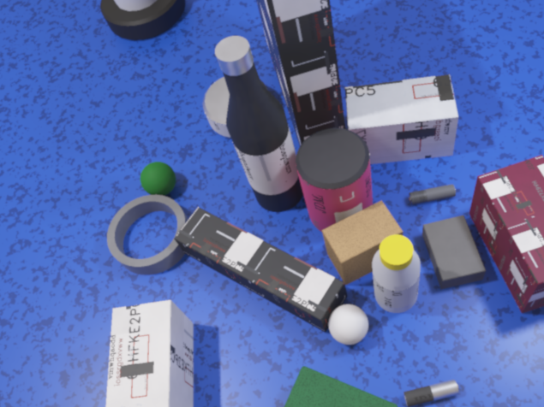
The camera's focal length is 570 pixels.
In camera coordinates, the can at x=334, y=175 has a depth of 55 cm.
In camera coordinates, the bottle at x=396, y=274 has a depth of 51 cm.
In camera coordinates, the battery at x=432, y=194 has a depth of 63 cm.
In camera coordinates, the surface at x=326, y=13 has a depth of 51 cm.
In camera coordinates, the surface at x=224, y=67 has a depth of 50 cm.
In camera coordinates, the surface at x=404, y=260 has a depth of 50 cm.
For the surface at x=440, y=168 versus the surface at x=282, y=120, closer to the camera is the surface at x=282, y=120.
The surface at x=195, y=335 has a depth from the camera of 61 cm.
